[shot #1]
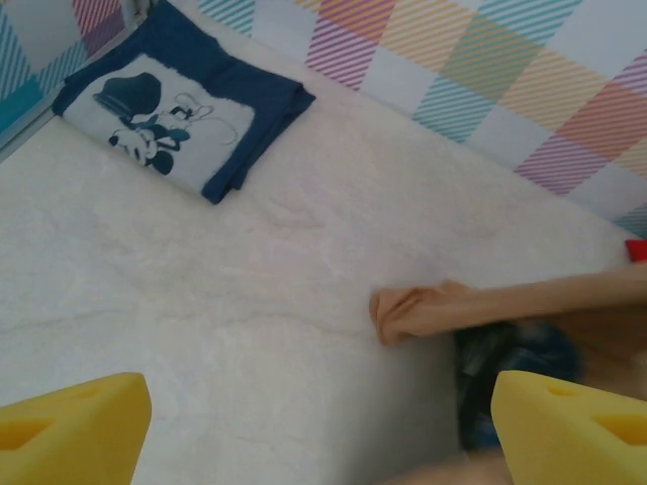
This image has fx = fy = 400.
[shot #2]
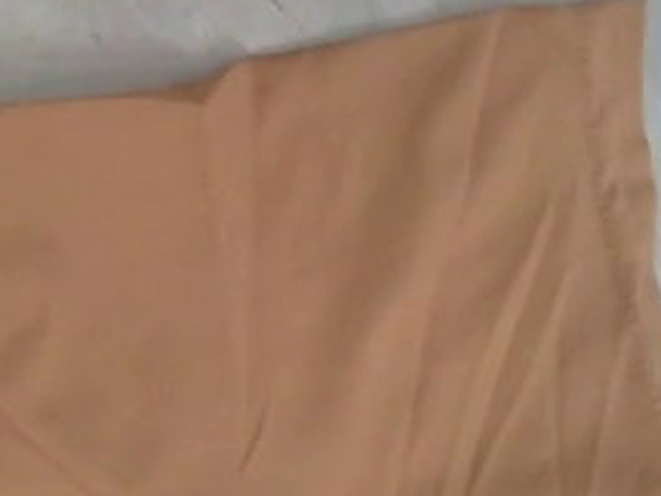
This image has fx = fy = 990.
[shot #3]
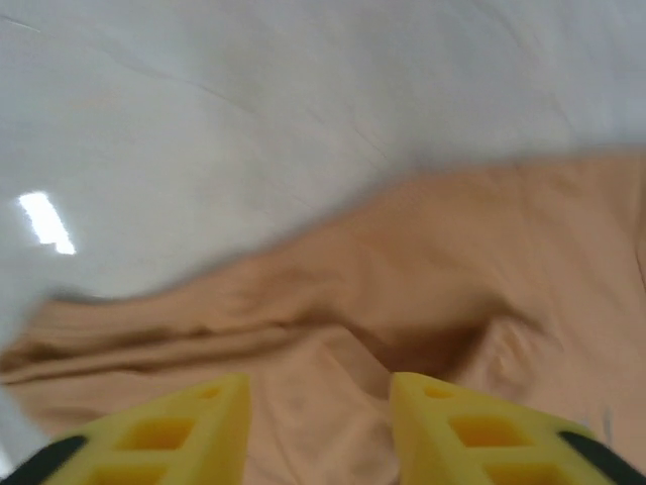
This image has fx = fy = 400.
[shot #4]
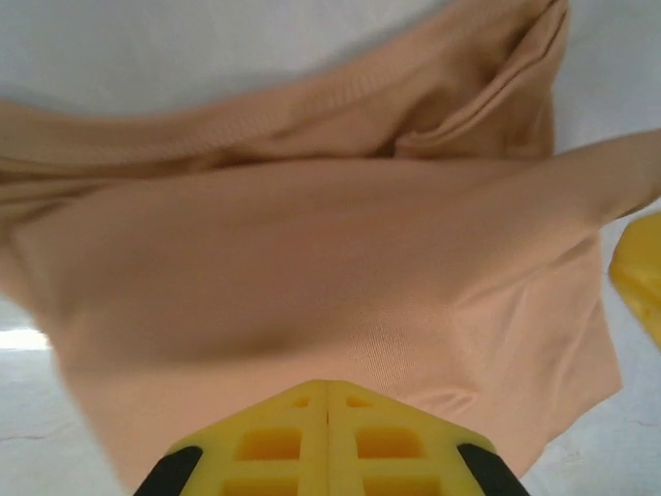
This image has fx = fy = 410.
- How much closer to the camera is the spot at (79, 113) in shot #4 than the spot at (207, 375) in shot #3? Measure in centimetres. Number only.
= 6.4
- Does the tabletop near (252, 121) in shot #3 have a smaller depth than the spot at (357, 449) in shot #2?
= Yes.
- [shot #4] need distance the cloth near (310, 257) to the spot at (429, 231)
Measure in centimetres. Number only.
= 4.3
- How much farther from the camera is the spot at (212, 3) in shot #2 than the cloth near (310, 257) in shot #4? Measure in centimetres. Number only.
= 8.5
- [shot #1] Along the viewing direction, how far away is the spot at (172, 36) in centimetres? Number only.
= 50.1
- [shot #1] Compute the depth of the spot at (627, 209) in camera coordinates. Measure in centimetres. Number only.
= 57.6
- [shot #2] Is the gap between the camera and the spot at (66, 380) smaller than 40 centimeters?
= Yes.
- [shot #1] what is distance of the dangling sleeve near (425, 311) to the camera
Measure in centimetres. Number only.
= 35.9
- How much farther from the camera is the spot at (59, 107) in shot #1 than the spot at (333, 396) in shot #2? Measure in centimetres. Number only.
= 18.9
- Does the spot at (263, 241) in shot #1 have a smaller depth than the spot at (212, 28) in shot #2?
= No.
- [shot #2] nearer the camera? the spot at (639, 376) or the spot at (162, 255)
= spot at (162, 255)
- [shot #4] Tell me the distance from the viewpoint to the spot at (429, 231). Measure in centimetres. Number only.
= 14.3
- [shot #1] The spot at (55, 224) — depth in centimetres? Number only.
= 38.8
